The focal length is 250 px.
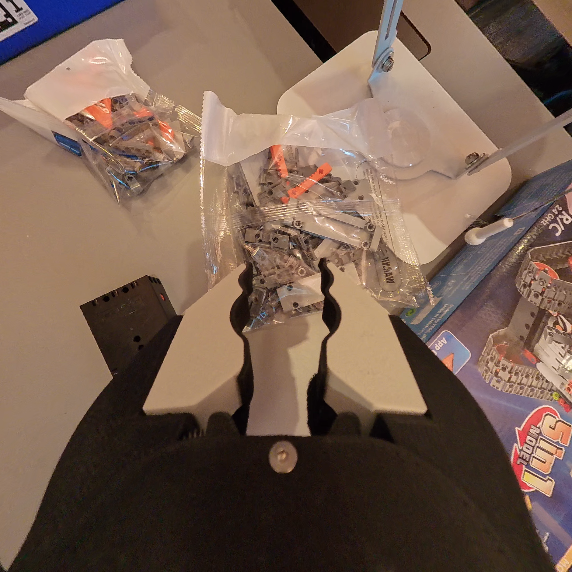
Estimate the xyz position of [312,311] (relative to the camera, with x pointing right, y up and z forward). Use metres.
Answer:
(0.025, -0.023, 0.228)

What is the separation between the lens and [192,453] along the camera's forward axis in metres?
0.05

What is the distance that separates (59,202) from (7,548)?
28.8 centimetres

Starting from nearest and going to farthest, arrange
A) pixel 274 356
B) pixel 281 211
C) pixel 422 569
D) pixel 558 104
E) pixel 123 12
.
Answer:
pixel 422 569 → pixel 281 211 → pixel 274 356 → pixel 123 12 → pixel 558 104

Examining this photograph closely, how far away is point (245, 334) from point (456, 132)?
305 millimetres

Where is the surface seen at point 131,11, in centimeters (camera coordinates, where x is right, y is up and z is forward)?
(-15.6, 27.8, 25.1)

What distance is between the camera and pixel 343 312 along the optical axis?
94mm

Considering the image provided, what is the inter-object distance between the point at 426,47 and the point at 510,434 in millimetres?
387

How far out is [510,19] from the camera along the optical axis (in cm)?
118.9

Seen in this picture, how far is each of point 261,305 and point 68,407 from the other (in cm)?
18.6

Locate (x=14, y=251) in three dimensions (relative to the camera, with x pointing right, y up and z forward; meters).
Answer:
(-0.241, 0.031, 0.218)

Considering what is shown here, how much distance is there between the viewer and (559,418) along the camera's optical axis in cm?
18.0

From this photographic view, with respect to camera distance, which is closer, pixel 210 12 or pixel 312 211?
pixel 312 211

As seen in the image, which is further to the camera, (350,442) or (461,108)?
(461,108)

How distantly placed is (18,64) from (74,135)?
0.12 m

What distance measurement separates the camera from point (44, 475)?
202mm

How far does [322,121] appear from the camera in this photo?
19.6 cm

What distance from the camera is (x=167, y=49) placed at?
0.25 m

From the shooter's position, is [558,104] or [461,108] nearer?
[461,108]

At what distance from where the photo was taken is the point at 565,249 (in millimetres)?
196

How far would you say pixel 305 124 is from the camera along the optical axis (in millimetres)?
189

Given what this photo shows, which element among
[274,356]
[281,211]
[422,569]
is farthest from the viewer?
[274,356]

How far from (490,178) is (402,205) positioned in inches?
4.14
